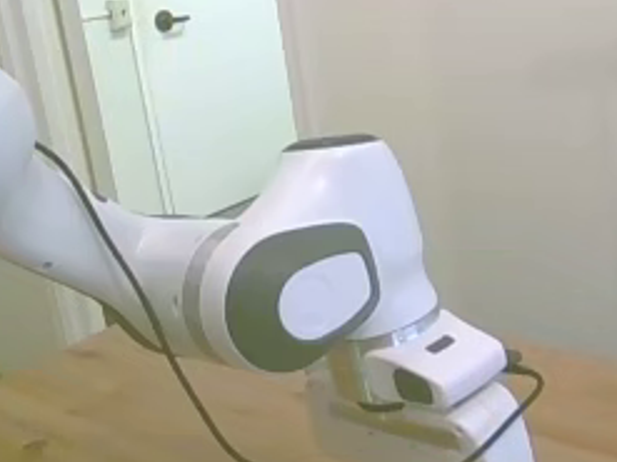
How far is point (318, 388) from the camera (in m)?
0.749
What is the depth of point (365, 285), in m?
0.613
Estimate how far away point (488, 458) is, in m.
0.620
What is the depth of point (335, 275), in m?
0.596
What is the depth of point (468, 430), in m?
0.619
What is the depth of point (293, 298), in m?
0.580
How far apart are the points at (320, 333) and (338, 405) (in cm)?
17.1
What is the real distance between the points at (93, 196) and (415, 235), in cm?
21.3
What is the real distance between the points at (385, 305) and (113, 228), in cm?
18.5
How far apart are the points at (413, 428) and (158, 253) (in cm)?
21.1
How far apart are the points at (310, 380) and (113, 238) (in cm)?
20.4
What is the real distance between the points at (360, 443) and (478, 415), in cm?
13.7
